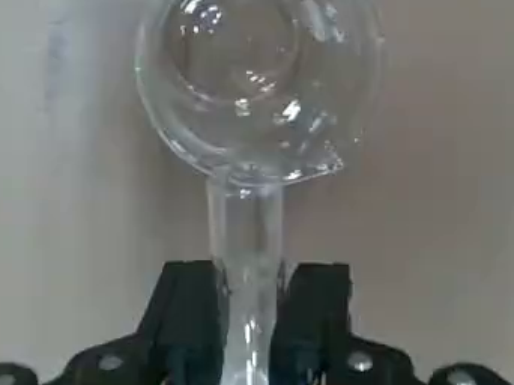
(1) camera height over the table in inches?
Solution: 10.6
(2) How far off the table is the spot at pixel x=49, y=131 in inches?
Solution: 0.0
